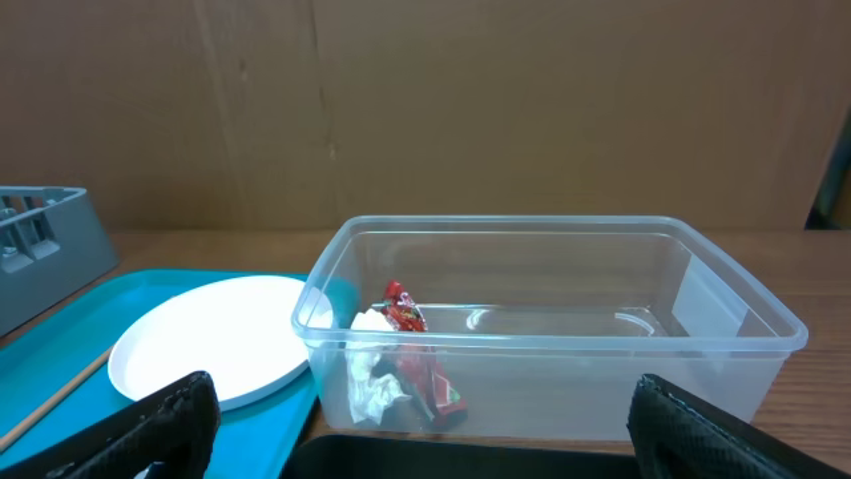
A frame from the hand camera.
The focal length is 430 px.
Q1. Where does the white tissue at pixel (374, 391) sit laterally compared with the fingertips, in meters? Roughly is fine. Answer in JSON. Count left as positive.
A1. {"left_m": 0.03}

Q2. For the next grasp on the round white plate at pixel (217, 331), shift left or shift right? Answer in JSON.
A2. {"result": "left"}

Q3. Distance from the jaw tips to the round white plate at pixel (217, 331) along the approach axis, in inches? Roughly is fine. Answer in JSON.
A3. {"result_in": 10}

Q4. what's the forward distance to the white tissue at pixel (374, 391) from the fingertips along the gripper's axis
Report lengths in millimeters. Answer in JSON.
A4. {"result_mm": 148}

